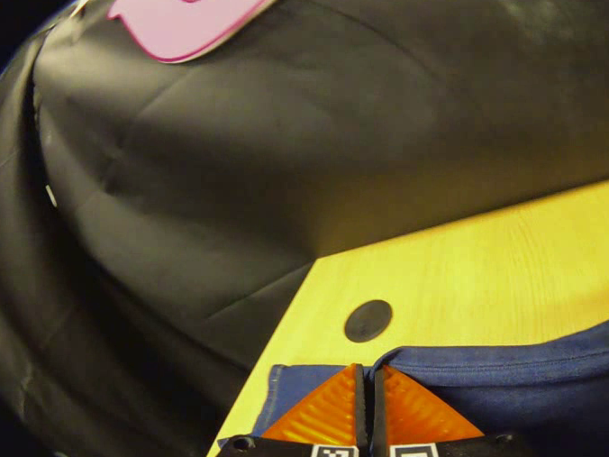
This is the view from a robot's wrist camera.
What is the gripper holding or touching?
Dark blue fabric
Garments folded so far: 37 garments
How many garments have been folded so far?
37 garments
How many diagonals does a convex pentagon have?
A convex pentagon has five diagonals.
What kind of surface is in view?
It is a light, yellowish wooden tabletop with black material around its edges.
Which would the camera see as farther away: the spot at pixel (268, 121) or the table at pixel (563, 250)? Reply in plain English.
That would be the spot at pixel (268, 121).
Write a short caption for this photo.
Gripper over blue fabric on a table
